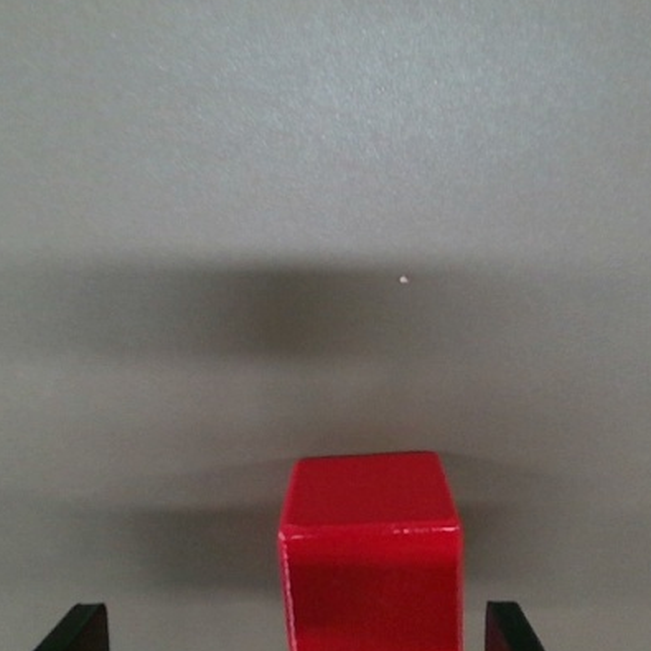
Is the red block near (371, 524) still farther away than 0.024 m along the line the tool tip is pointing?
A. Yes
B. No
B. No

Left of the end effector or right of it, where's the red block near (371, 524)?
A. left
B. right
B. right

